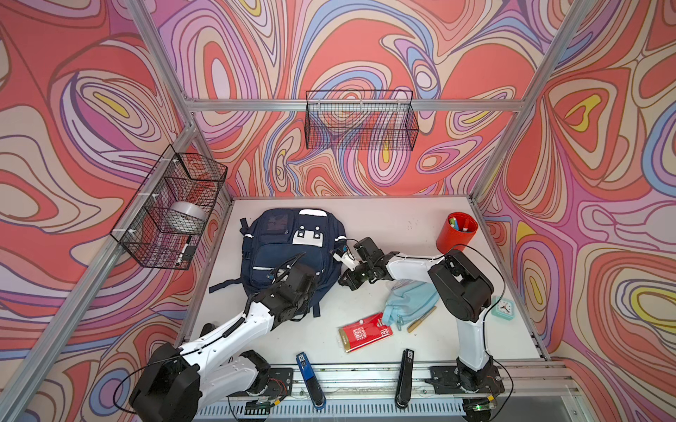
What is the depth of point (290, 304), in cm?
60.8
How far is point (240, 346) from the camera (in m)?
0.508
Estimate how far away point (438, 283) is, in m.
0.546
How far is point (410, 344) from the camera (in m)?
0.826
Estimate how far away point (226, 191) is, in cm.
121.4
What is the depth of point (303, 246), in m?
0.952
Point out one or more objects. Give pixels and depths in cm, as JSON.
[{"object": "blue stapler", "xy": [302, 359], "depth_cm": 75.2}, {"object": "black stapler", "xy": [405, 370], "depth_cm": 74.4}]
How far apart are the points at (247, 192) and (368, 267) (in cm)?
76.1
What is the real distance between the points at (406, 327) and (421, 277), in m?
0.305
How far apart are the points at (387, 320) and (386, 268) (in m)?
0.209
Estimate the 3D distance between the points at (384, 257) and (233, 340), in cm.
45.4
